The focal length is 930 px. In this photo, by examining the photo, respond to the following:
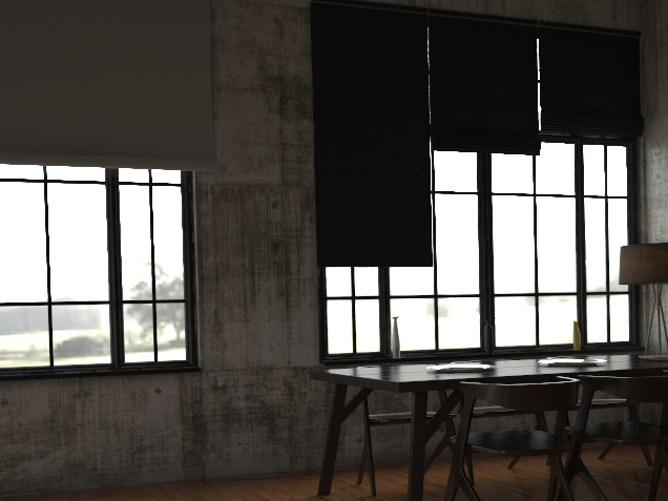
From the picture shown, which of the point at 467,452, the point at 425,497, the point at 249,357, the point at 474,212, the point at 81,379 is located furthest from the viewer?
the point at 474,212

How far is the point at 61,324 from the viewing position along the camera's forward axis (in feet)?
26.0

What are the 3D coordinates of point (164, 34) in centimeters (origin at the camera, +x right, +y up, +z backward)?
(-147, 187, -831)

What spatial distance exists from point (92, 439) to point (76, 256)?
157 centimetres

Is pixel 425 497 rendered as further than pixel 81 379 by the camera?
No

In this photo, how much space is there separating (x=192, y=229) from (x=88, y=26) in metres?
1.90

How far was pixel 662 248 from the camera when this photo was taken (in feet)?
29.9

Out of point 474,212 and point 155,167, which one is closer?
point 155,167

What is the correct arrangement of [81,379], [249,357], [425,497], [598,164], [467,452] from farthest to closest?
[598,164] → [249,357] → [81,379] → [425,497] → [467,452]

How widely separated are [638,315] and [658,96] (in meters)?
2.35

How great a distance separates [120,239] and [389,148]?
273 cm

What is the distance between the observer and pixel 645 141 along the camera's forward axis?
10.3 metres

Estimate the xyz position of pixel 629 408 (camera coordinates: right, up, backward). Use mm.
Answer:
(2717, -1445, -8449)

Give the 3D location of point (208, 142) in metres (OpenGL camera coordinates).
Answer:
(-1.11, 0.95, -8.39)

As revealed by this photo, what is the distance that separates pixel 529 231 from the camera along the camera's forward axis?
32.0ft

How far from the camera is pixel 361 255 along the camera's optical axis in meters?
8.93

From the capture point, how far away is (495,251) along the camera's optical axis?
959 cm

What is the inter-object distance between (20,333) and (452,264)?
4.18 meters

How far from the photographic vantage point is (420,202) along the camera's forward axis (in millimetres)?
9215

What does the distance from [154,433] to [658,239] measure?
5.68 metres

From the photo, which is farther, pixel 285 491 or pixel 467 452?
pixel 285 491

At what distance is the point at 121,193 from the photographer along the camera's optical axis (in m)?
8.22

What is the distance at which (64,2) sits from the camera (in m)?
8.01
